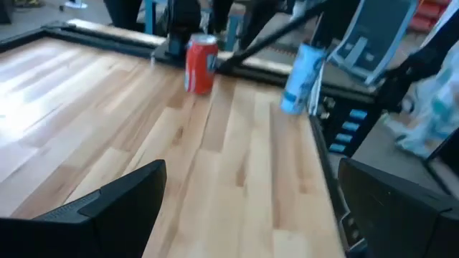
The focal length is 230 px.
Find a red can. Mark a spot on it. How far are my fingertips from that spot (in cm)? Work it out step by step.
Where the fingertips would meet: at (252, 171), depth ~ 11.0 cm
Red can: at (203, 49), depth ~ 47.4 cm
Ahead = object depth - fingertip depth = 47.4 - 11.0 = 36.4 cm
Right of the fingertips ~ -6.7 cm
Down from the fingertips ~ -18.5 cm
Total distance = sqrt(ahead**2 + right**2 + down**2) = sqrt(36.4**2 + (-6.7)**2 + (-18.5)**2) = 41.4 cm
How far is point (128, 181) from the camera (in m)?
0.081
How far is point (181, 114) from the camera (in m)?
0.474
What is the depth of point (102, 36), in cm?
67.2
